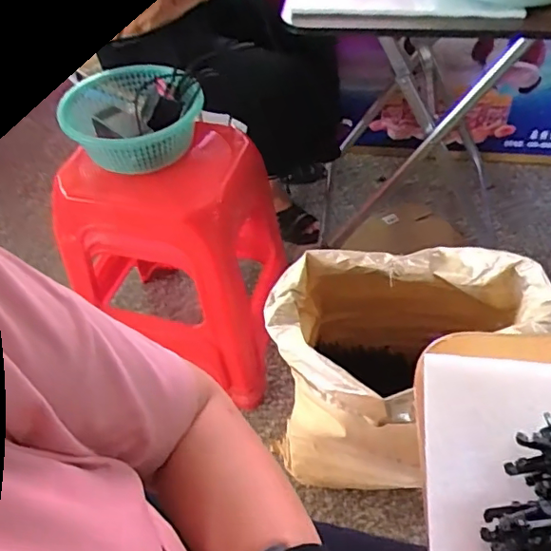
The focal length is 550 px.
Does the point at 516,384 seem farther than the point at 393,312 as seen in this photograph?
No

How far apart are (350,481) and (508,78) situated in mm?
1118

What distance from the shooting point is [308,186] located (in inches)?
69.06

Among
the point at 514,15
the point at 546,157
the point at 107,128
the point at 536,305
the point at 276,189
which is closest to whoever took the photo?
the point at 536,305

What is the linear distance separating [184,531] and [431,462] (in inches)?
6.88

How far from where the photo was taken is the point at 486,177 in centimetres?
163.0

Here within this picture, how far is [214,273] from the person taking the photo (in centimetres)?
102.3

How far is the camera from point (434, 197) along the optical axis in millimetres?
1641

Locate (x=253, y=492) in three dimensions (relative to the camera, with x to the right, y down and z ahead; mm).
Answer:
(-14, 135, 340)

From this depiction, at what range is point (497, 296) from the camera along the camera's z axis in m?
0.850

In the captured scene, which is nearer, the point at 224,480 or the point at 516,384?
the point at 224,480

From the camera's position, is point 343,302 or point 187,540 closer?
point 187,540

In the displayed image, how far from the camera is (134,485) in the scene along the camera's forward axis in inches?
12.23

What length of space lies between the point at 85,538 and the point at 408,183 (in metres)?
1.664

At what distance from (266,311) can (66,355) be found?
53.6 cm

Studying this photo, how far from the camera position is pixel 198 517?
33.3 centimetres

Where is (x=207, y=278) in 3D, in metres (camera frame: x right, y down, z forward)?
(-0.128, 0.006, 1.033)

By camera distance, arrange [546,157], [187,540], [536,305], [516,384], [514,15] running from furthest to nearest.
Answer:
[546,157] → [514,15] → [536,305] → [516,384] → [187,540]

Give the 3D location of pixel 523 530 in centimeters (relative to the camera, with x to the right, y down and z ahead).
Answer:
(14.6, 15.0, 32.3)

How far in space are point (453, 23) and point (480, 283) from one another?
44.0 cm

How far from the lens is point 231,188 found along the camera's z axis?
1.256 metres

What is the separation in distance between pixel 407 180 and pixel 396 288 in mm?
887

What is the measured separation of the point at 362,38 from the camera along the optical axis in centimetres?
138.3
